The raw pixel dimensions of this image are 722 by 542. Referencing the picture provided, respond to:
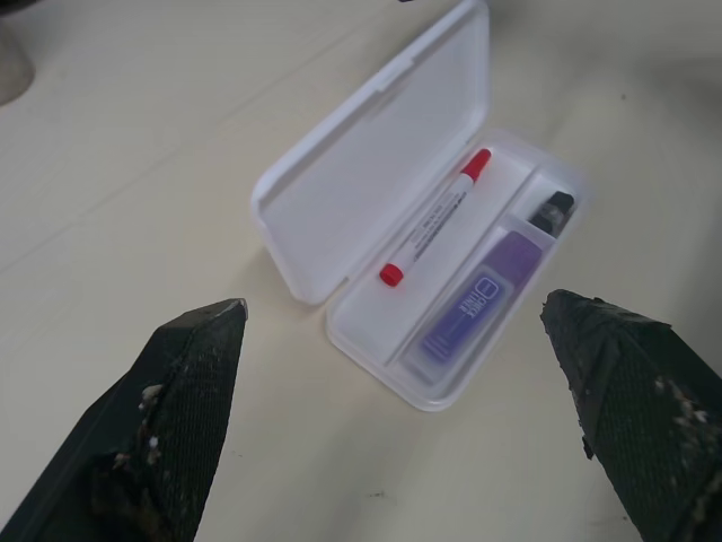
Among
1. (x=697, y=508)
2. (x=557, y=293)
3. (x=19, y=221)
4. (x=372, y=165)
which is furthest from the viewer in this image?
(x=19, y=221)

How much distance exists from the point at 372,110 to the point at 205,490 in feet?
0.619

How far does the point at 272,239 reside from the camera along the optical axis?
0.201 meters

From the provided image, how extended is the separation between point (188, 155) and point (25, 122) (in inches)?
5.17

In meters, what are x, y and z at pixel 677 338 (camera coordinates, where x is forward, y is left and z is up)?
(0.073, -0.053, -0.011)

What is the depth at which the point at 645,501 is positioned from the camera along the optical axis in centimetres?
6.9

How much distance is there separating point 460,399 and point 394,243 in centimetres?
10.0

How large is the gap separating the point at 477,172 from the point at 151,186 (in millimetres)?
223

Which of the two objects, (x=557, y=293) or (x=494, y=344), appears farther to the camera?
(x=494, y=344)

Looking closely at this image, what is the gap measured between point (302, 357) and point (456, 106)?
184 mm

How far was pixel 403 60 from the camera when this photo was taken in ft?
0.707

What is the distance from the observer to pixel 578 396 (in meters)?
0.087

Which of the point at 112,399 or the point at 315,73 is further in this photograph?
the point at 315,73

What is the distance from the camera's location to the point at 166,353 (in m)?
0.071

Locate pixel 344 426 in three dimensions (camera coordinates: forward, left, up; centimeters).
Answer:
(23.5, 0.8, -8.1)

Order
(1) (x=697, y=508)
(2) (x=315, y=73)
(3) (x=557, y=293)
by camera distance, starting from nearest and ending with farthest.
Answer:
1. (1) (x=697, y=508)
2. (3) (x=557, y=293)
3. (2) (x=315, y=73)

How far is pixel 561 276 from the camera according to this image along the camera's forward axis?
28.0 centimetres

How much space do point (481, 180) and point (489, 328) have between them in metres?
0.110

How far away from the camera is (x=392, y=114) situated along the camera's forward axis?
235 mm

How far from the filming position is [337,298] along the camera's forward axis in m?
0.263

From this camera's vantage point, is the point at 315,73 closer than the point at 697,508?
No

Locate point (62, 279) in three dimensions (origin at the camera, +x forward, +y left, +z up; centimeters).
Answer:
(26.9, 18.2, -0.4)

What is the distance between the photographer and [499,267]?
10.37 inches
